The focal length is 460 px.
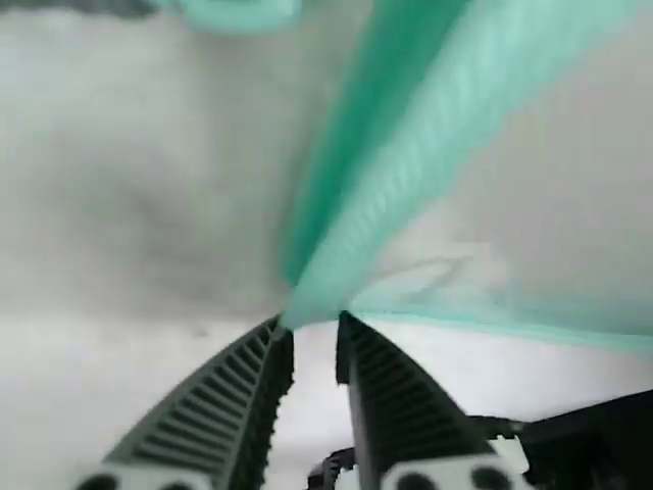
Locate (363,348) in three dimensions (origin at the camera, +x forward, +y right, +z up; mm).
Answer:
(108, 9, -24)

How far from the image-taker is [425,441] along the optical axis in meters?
0.081

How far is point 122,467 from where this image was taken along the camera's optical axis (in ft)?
0.247

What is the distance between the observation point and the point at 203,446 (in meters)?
0.082

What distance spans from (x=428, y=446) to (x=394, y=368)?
2.2 centimetres

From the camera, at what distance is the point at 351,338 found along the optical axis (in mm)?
113

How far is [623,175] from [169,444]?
0.116 m

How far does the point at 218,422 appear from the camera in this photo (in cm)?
8.7

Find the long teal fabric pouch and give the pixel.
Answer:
[408,184]

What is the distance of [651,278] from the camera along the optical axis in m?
0.152

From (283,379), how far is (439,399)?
0.038 meters

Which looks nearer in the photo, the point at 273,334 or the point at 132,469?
the point at 132,469

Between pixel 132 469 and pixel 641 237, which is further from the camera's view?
pixel 641 237

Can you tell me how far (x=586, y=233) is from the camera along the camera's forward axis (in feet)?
0.420

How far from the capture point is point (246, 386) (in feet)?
0.318

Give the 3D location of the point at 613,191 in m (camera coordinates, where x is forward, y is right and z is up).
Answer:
(0.116, 0.072, 0.013)

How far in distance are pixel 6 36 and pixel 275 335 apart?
0.079 m
